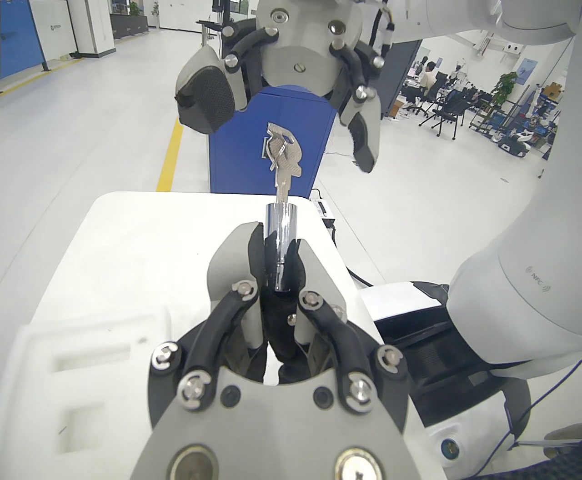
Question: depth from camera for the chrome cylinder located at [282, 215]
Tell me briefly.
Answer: Looks like 4.8 in.

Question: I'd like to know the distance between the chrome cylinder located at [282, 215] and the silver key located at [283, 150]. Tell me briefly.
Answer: Straight line: 1.6 in.

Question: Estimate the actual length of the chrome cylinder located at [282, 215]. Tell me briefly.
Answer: My estimate is 1.9 in.

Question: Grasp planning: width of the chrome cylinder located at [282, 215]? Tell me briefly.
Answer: Maybe 0.6 in.

